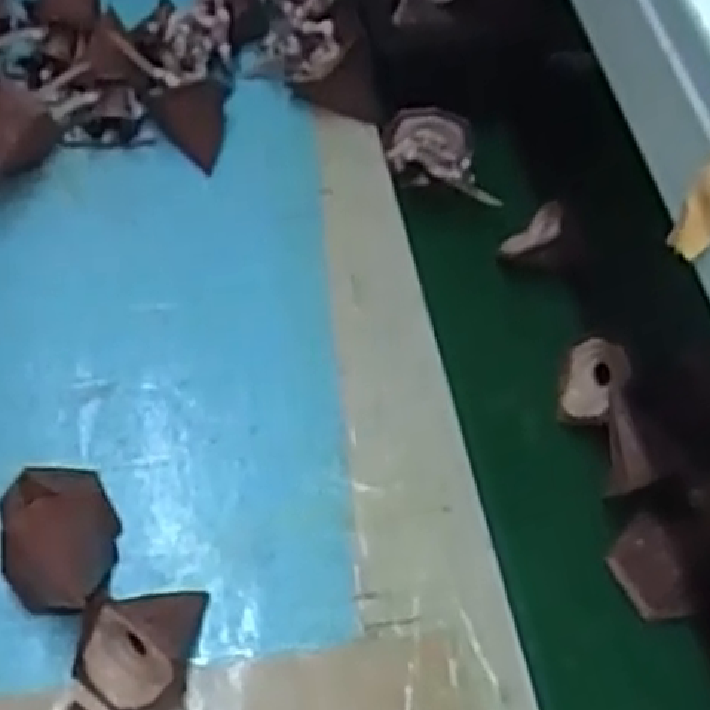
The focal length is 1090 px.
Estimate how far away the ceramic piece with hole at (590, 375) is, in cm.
69.8
